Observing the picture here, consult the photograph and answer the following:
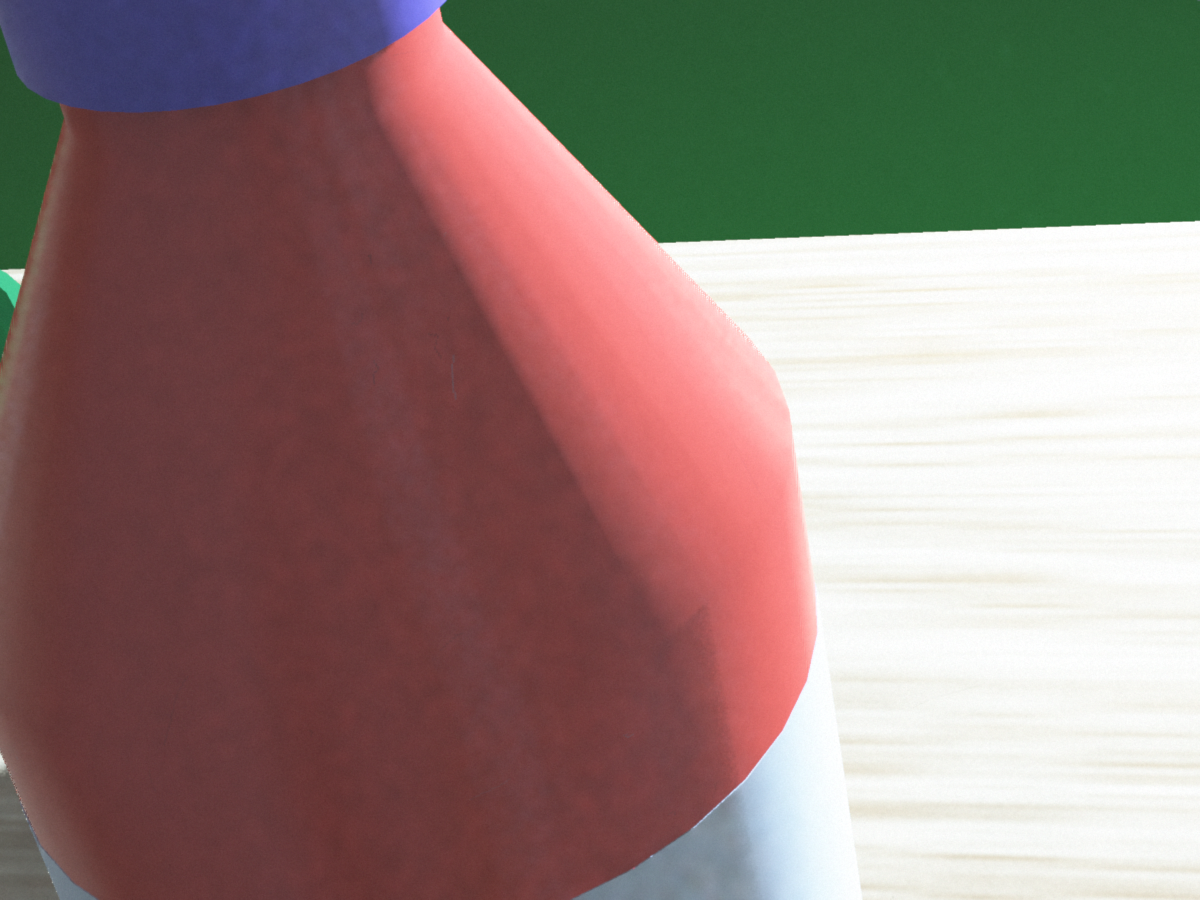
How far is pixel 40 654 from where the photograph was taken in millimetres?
156

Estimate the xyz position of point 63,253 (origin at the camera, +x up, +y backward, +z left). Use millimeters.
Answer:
(13, -153, 35)

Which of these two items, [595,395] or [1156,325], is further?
[1156,325]

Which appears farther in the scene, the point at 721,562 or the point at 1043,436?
the point at 1043,436

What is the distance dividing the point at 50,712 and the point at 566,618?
36 millimetres

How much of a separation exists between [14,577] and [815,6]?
315.3cm

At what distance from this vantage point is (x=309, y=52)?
5.55 inches

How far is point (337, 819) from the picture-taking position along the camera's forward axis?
0.15 meters

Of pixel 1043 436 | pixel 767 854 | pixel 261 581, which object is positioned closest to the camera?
pixel 261 581

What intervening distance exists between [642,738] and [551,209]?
3.6 centimetres

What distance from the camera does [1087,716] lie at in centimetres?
31.4

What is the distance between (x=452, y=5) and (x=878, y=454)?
3155 mm

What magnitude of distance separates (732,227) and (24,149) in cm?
110.9

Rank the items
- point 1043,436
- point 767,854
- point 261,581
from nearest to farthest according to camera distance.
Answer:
point 261,581 → point 767,854 → point 1043,436

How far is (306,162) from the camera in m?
0.15

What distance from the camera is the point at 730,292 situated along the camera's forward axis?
420 mm

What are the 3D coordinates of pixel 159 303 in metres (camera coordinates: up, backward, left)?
(0.009, -0.148, 0.028)

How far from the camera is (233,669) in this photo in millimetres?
149

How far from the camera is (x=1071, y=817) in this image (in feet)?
0.98

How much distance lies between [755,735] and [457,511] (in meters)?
0.03

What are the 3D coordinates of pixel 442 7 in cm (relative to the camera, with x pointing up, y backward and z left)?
(65.4, -344.6, 23.3)

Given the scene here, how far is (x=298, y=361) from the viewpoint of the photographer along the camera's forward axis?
0.15m

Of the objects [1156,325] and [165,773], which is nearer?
[165,773]
